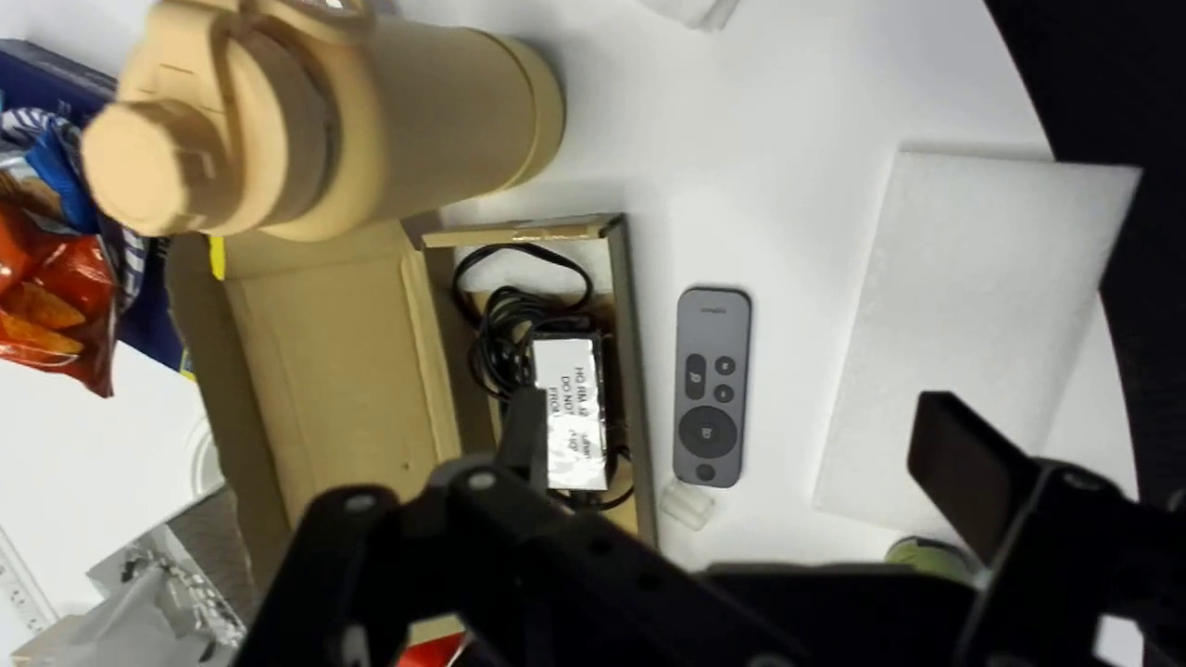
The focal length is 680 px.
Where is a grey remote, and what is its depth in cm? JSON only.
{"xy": [714, 308], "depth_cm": 42.7}
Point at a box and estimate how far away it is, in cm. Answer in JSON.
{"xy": [327, 334], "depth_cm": 43.8}
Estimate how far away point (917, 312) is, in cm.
39.8
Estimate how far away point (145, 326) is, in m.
0.53
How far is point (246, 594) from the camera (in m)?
0.46
